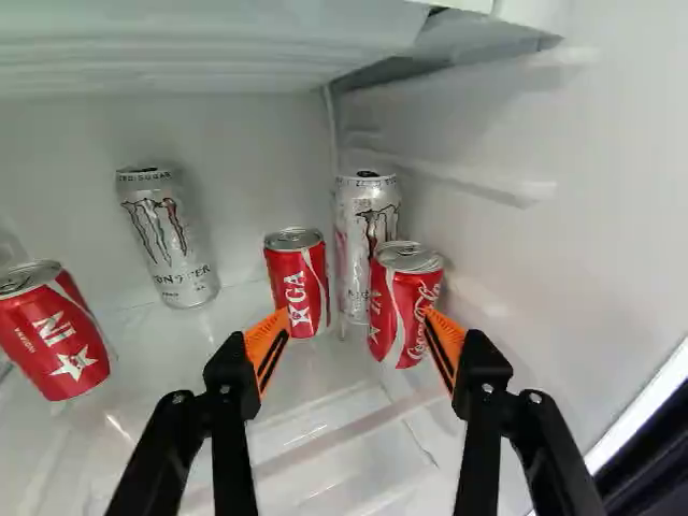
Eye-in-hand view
depth to the silver can near 366,242 (metres) ... 0.229
farthest of the spot at pixel 185,102 and the red can near 296,282 ... spot at pixel 185,102
lens-to-shelf overhead near 216,48 distance (metres) ... 0.114
real distance the silver can near 366,242 to the spot at pixel 564,496 (metres) ... 0.188
camera-to-spot at pixel 564,496 distance (metres) ... 0.078
which nearer the spot at pixel 564,104 vs the spot at pixel 406,244 ... spot at pixel 564,104
